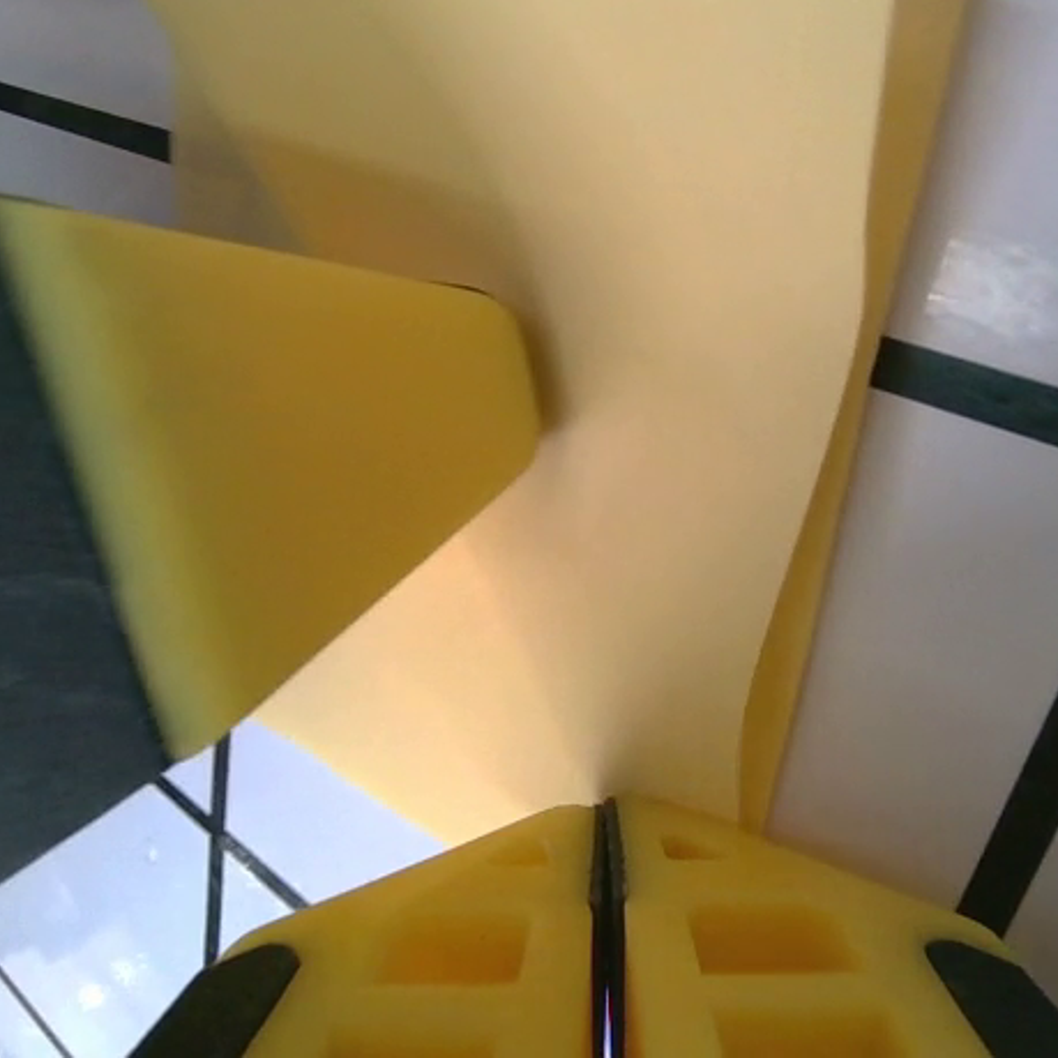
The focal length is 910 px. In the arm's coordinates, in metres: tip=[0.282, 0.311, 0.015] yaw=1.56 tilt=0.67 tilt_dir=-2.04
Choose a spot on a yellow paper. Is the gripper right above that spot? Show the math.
Yellow paper: at (614, 141)
Spot straight below the gripper: (624, 838)
Offset right in the image ≈ 0.002 m
Offset up in the image ≈ 0.068 m
Image right, in the arm's axes = (cos(yaw), sin(yaw)) = (cos(1.56), sin(1.56)) = (0.011, 1.000)
Image up, in the arm's axes = (-sin(yaw), cos(yaw)) = (-1.000, 0.011)
Move = offset right × image right + offset up × image up = 0.002 × (0.011, 1.000) + 0.068 × (-1.000, 0.011) = (-0.068, 0.003) m
Target = tip + move = (0.282, 0.311) + (-0.068, 0.003) = (0.214, 0.314) m
Length of the move = √((-0.068)² + 0.003²) = 0.068 m
Lined up (within 0.02 m)? 0.068 ≥ 0.02, so no
